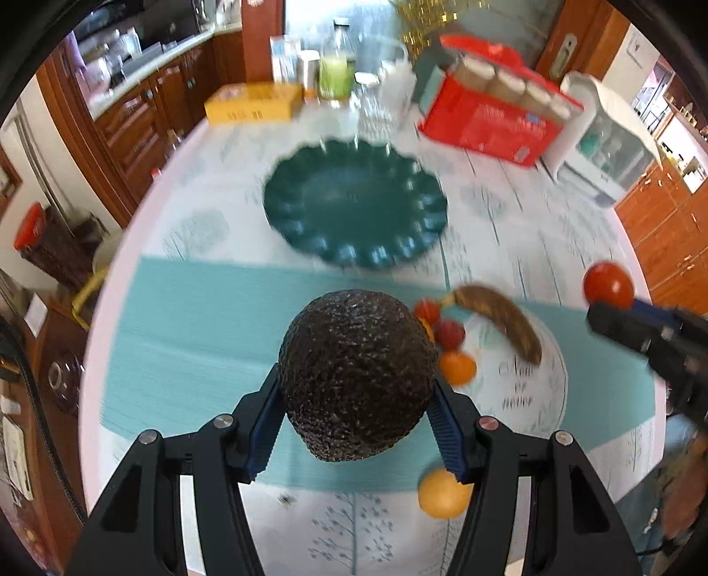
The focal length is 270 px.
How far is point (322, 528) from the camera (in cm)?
19.6
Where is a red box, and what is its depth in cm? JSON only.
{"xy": [465, 118], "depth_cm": 37.5}
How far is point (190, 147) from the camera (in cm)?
38.2
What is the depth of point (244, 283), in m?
0.289
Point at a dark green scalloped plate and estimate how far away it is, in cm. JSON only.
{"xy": [355, 203], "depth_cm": 34.5}
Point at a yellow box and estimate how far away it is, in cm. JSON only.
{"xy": [261, 100], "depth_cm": 38.2}
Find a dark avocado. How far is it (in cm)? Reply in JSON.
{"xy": [357, 360], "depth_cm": 7.8}
